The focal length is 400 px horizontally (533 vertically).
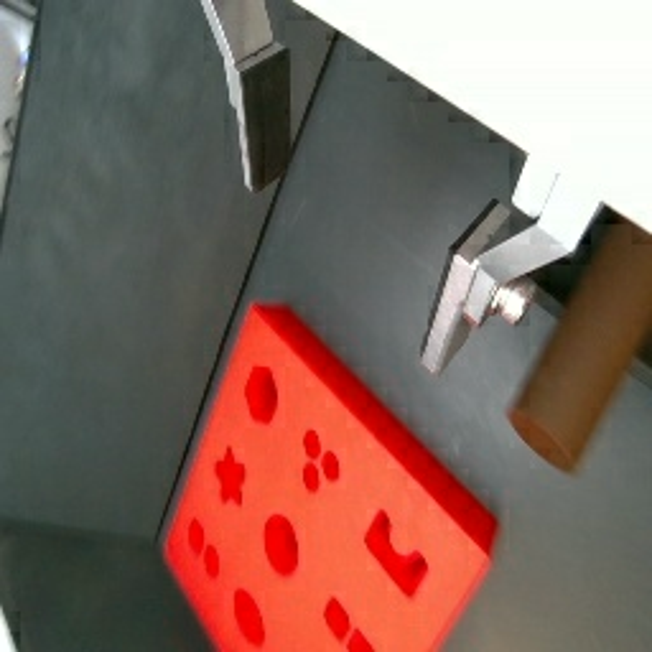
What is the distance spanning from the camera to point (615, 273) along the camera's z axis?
196 millimetres

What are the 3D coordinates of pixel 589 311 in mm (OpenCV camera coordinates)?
(131, -6, 191)

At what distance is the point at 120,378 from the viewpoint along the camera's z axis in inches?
16.25

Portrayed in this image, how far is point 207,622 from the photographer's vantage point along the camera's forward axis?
382 mm

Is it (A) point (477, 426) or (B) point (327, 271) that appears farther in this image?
(B) point (327, 271)

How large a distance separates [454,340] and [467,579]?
183mm

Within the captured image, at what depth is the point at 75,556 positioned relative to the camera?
45.0cm

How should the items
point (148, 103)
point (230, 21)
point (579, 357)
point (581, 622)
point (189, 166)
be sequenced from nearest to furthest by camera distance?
point (230, 21), point (579, 357), point (581, 622), point (148, 103), point (189, 166)

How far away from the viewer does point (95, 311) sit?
0.384 meters

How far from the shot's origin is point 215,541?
374 mm

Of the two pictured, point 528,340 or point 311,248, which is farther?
point 311,248

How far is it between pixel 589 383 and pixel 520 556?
5.86 inches

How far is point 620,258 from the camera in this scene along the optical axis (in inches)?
7.82

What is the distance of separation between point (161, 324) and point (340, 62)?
0.253 meters

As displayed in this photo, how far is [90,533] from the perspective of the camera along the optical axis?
47.2 centimetres

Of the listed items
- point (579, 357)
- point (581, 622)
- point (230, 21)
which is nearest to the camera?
point (230, 21)

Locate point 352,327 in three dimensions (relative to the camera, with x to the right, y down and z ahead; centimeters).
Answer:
(3.0, -0.1, 35.0)

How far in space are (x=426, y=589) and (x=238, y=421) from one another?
18.3 cm

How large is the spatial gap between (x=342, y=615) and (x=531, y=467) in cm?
16.9

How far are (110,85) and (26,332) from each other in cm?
19.5

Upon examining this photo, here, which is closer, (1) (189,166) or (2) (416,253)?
(2) (416,253)

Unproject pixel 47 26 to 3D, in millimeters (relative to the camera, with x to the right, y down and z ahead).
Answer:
(-208, -174, 303)

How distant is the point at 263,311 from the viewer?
345 mm
